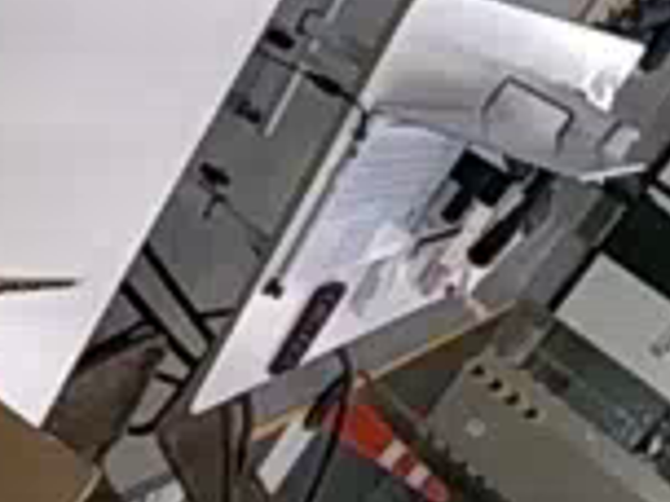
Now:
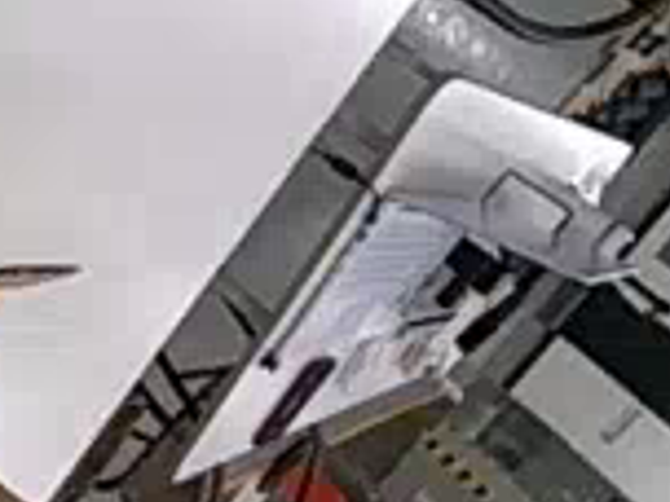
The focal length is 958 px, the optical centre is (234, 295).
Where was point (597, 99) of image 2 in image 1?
[617, 5]
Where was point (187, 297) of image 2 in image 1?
[148, 213]
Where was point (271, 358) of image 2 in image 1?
[275, 285]
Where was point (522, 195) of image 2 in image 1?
[523, 103]
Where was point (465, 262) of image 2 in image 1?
[469, 174]
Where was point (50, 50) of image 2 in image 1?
out of view
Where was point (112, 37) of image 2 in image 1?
out of view
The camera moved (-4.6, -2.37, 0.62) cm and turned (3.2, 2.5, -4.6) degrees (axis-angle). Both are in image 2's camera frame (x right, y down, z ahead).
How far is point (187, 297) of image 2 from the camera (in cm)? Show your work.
Same point in image 1: (148, 213)
Lens distortion: small
Without the rotation = (148, 213) rotated by (-3.2, -2.5, 4.6) degrees = (111, 258)
Shift in x = 111 - 187 = -76 px
Pixels from centre = 111 - 234 = -123 px
Depth = (focal length × move right - pixels from centre × move ahead) / shift = (958 × (-4.6) - (-123) × 0.62) / (-76) = (-4406.8 - (-76.26)) / (-76) = -4330.54 / (-76) = 57.0 cm
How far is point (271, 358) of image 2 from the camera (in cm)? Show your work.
Same point in image 1: (275, 285)
Lens distortion: small
Without the rotation = (275, 285) rotated by (-3.2, -2.5, 4.6) degrees = (232, 340)
Shift in x = 232 - 271 = -39 px
Pixels from centre = 232 - 234 = -2 px
Depth = (focal length × move right - pixels from centre × move ahead) / shift = (958 × (-4.6) - (-2) × 0.62) / (-39) = (-4406.8 - (-1.24)) / (-39) = -4405.56 / (-39) = 113.0 cm
